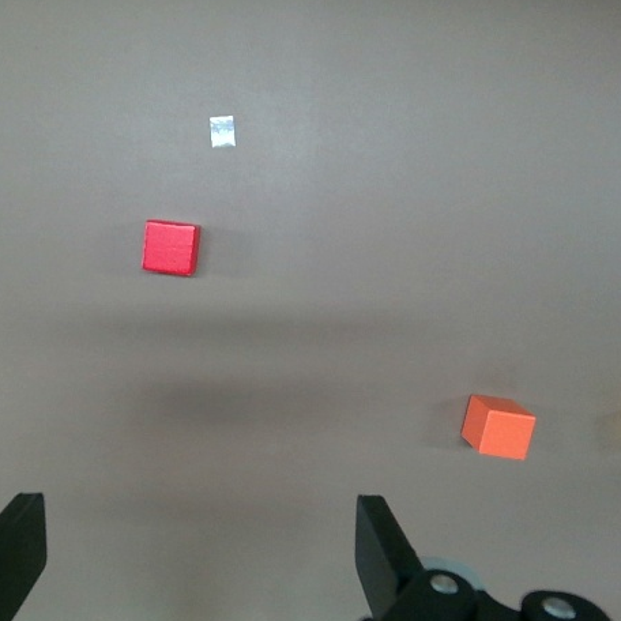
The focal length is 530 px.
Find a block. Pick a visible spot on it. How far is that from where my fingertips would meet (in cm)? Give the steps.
Where the fingertips would meet: pixel (202, 506), depth ≈ 16.4 cm
Block: pixel (499, 426), depth ≈ 53.6 cm
Ahead = object depth - fingertip depth = 53.6 - 16.4 = 37.2 cm
Right of the fingertips ≈ 27.9 cm
Down from the fingertips ≈ 6.0 cm
Distance = √(ahead² + right² + down²) = √(37.2² + 27.9² + 6.0²) = 46.9 cm
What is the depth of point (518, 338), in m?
0.568
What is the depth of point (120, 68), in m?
0.528
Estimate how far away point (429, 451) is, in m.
0.594
